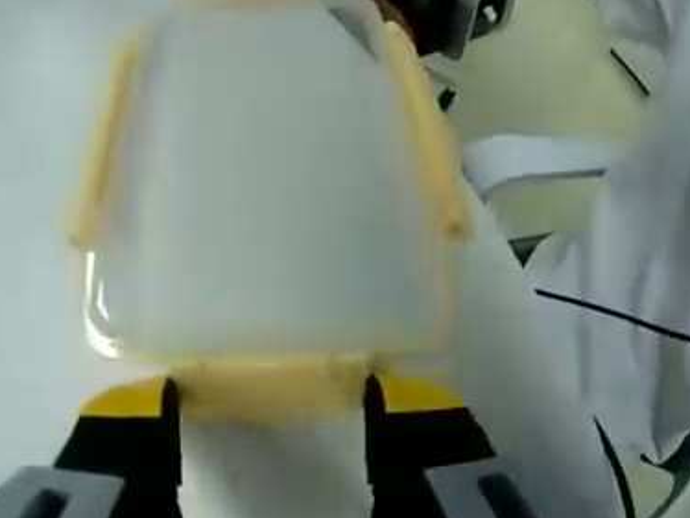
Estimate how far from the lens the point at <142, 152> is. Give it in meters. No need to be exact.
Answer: I'd estimate 0.14 m.
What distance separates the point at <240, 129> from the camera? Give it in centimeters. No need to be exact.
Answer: Roughly 15 cm from the viewpoint.
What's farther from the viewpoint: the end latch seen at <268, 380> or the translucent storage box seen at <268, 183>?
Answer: the translucent storage box
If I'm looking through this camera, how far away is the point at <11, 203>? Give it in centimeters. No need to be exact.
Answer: Somewhere near 13 cm.
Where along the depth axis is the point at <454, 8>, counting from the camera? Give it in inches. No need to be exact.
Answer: About 23 in.
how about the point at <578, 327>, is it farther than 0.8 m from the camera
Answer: No.
